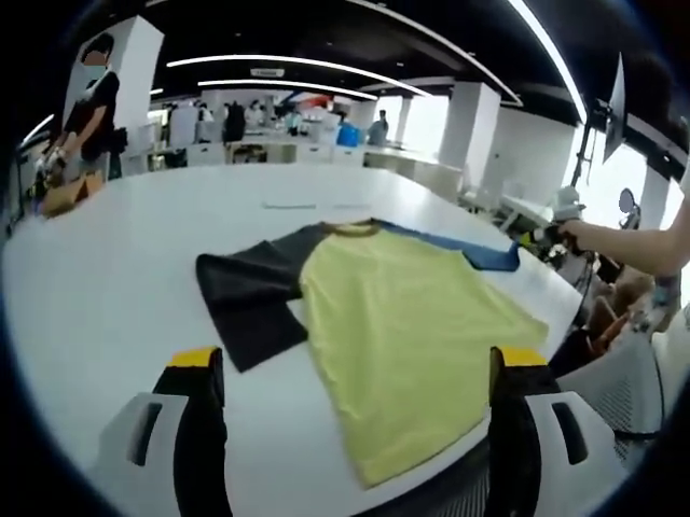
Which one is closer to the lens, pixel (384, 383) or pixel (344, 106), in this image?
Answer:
Pixel (384, 383).
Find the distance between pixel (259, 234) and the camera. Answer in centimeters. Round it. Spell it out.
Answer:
Forty-one centimetres.
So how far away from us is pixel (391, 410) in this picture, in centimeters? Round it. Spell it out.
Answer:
Seventeen centimetres.
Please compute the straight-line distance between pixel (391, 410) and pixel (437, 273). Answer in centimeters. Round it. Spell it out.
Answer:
Twenty-seven centimetres.
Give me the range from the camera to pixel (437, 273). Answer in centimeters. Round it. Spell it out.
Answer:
Thirty-nine centimetres.
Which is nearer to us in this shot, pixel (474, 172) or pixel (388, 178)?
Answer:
Pixel (388, 178).
